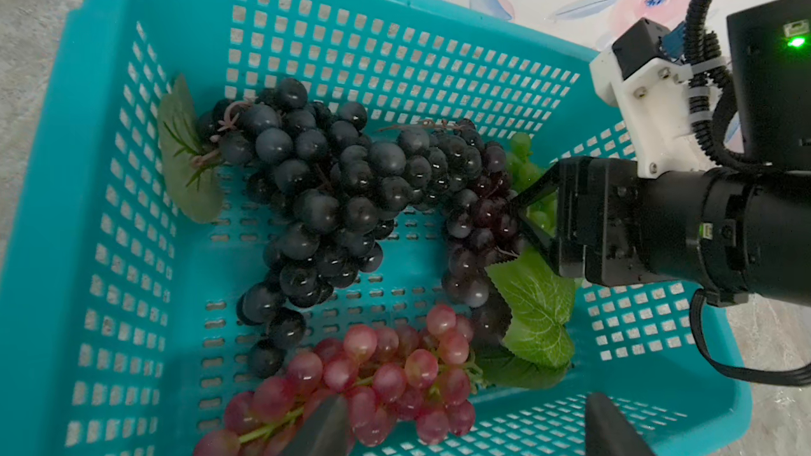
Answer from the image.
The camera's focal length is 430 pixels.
How should I move, left or right, to get my gripper in line with the teal basket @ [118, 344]? Reply in plain English. Answer: In this image, the teal basket sits on the gripper's left.
left or right of the gripper, the green leaf @ [538, 294]? Reply in plain English. Answer: With the gripper as reference, the green leaf @ [538, 294] sits to the right.
